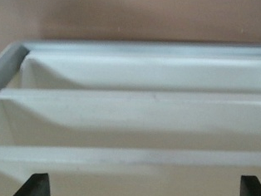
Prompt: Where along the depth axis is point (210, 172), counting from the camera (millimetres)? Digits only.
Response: 203

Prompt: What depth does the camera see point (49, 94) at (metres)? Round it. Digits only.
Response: 0.28

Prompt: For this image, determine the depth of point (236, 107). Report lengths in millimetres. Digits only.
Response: 256

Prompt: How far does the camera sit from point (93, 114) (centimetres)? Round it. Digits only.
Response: 28

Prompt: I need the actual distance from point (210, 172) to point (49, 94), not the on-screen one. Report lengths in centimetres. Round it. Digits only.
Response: 15

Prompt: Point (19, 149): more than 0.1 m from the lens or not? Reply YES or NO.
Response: YES.

